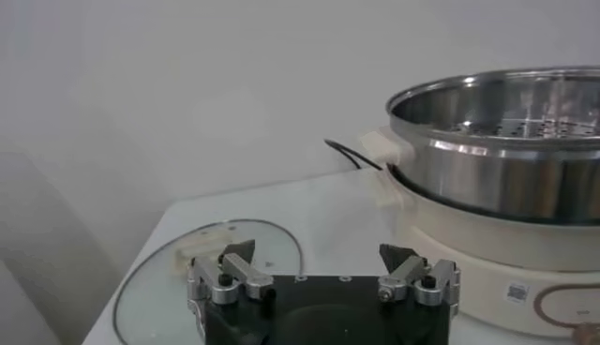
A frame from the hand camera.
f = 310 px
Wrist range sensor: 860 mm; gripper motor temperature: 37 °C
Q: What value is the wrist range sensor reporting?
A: The wrist range sensor is reporting 860 mm.
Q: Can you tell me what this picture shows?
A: A robot gripper with two open jaws faces a white table holding a cream electric cooker with a metal steamer pot on top and a glass lid lying beside it.
Q: How much distance lies between the small square code-like sticker at (516, 292) and the steamer at (487, 234), point to point? Roughly is fine. Use a full sentence.
A: The small square code-like sticker at (516, 292) and the steamer at (487, 234) sit about 7 centimeters from each other.
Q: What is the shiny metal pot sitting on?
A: The metal pot is sitting on the cream-coloured cooker base.
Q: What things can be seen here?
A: I can see a cream cooker base, a metal steamer pot, a glass lid, a black cord, a white table and a gripper.
